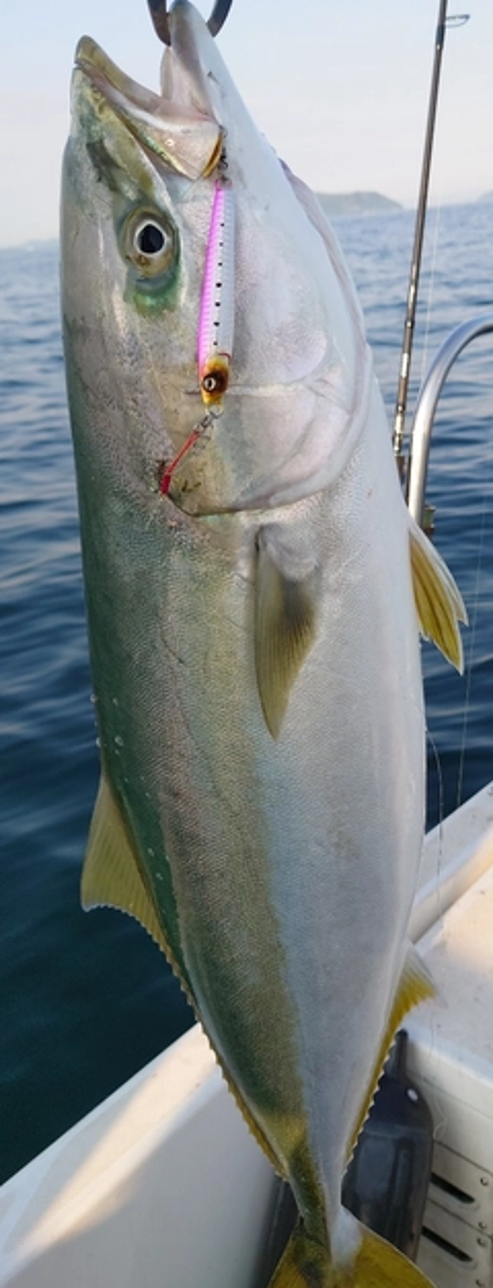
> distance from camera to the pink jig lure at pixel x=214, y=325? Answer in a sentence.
From where the picture was taken, the pink jig lure at pixel x=214, y=325 is about 833 millimeters away.
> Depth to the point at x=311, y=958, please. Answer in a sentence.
In camera coordinates, the point at x=311, y=958 has a depth of 932 millimeters.
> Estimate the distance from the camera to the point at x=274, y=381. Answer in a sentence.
The picture puts the point at x=274, y=381 at a depth of 852 millimeters.
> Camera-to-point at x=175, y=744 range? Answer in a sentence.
Along the camera's viewing axis, the point at x=175, y=744 is 886 millimeters out.
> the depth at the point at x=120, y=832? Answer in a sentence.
Along the camera's viewing axis, the point at x=120, y=832 is 945 millimeters out.
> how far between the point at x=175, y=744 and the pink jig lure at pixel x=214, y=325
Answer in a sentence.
The point at x=175, y=744 and the pink jig lure at pixel x=214, y=325 sit about 233 millimeters from each other.
